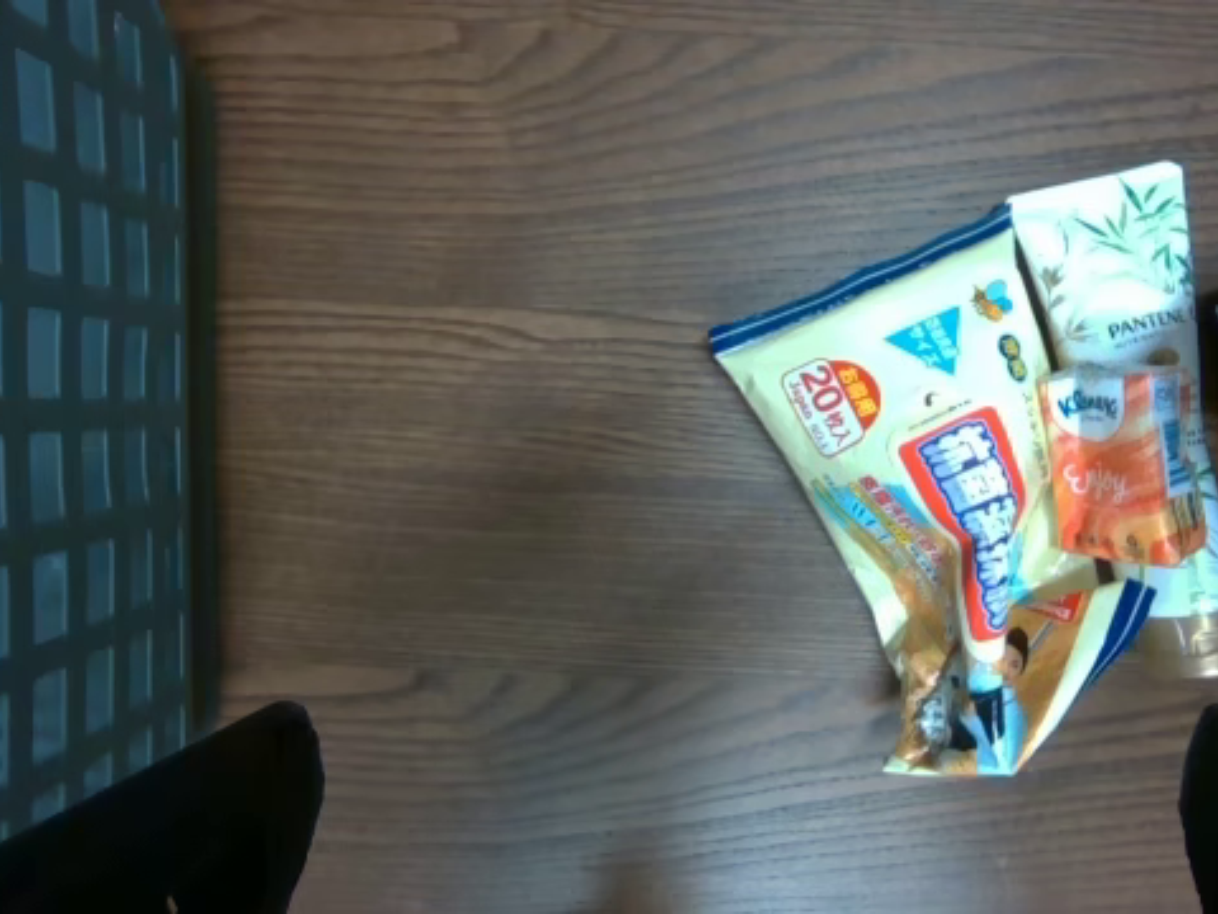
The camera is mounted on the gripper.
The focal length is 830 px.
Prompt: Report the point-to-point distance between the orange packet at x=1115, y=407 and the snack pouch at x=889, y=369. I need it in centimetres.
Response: 8.5 centimetres

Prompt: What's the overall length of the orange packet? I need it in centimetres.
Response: 7.6 centimetres

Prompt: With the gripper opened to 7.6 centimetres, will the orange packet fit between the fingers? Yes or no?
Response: yes

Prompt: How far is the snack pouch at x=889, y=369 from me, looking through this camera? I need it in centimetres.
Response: 32.8 centimetres

